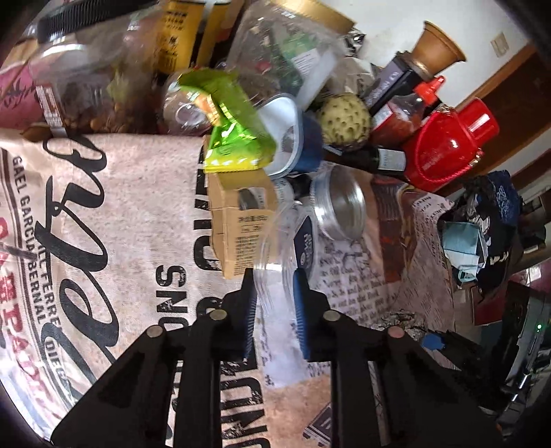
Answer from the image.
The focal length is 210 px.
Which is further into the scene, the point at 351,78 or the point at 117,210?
point at 351,78
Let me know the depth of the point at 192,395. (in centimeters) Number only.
4.0
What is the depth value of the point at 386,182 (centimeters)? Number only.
27.7
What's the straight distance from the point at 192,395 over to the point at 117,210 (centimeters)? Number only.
14.4
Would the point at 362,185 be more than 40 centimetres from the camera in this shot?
No.
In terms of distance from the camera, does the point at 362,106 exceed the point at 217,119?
Yes.
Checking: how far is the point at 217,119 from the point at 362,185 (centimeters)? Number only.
19.8
